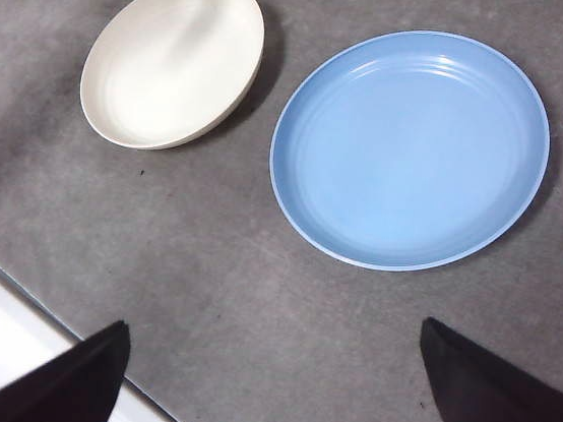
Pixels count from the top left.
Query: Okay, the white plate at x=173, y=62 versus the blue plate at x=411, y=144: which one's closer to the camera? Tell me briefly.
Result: The blue plate is in front.
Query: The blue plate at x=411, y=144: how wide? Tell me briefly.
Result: 19.8 centimetres, roughly.
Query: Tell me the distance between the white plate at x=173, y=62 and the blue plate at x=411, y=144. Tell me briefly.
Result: Straight line: 26.0 centimetres.
